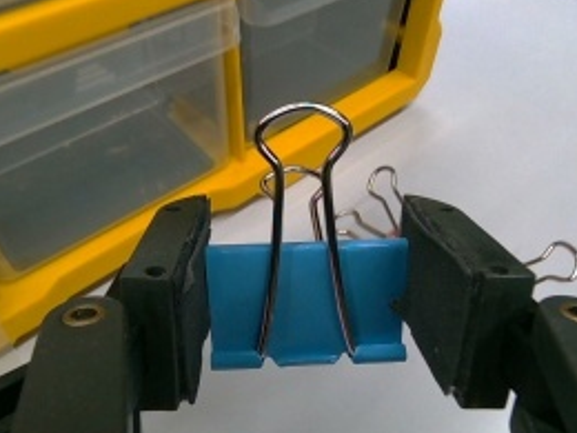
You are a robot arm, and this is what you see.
Input: distance the spot at pixel (x=305, y=116) and the spot at pixel (x=411, y=300)
Measure in centimeters.
Output: 17.4 cm
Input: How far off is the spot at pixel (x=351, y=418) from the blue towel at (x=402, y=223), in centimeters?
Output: This photo doesn't show any blue towel.
